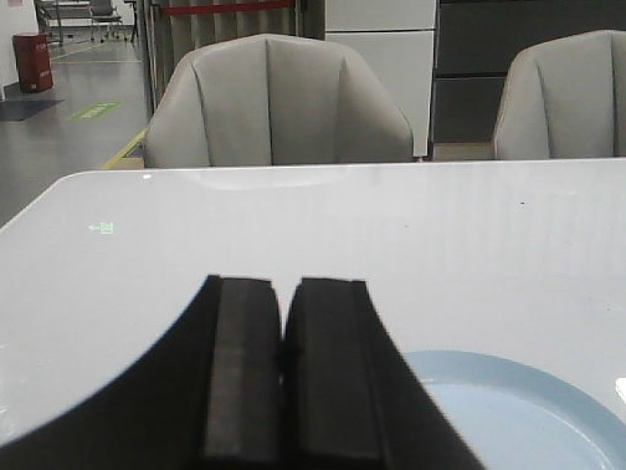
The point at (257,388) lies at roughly 8cm from the camera.
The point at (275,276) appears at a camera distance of 59cm.
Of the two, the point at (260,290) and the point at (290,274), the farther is the point at (290,274).
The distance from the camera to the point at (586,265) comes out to 60cm.
